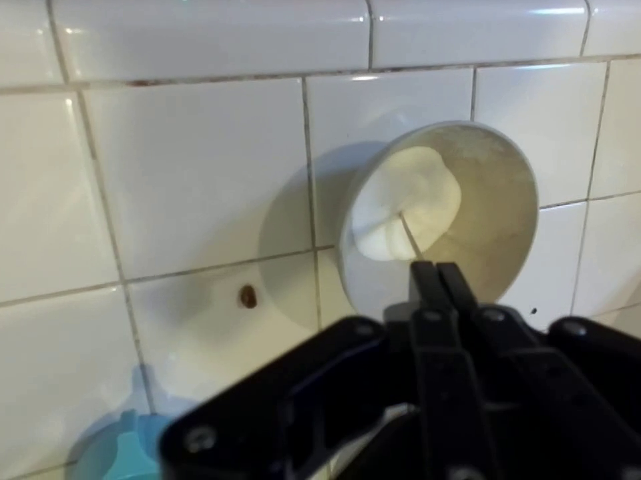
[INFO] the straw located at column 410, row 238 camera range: 32.6 cm.
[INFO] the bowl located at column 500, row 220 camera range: 30.8 cm.
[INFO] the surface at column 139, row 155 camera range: 25.8 cm.
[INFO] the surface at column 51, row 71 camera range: 23.4 cm.
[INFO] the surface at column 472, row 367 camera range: 9.8 cm.
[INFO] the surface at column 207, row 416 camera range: 9.2 cm.
